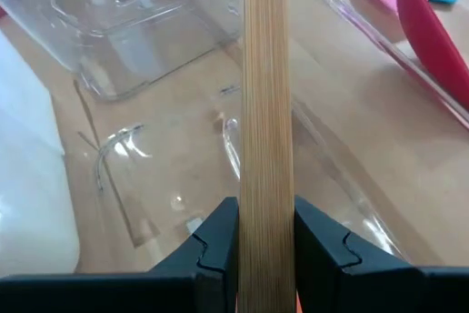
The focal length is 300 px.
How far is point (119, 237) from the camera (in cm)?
17.9
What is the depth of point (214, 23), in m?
0.263
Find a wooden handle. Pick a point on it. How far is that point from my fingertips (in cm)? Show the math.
Where the fingertips would meet: at (267, 212), depth ≈ 10.9 cm
Wooden handle: at (267, 291), depth ≈ 8.2 cm
Forward = object depth − fingertip depth = 8.2 − 10.9 = -2.7 cm
Right of the fingertips ≈ -0.3 cm
Down from the fingertips ≈ 1.7 cm
Distance = √(forward² + right² + down²) = √((-2.7)² + (-0.3)² + 1.7²) = 3.2 cm
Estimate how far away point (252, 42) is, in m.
0.104
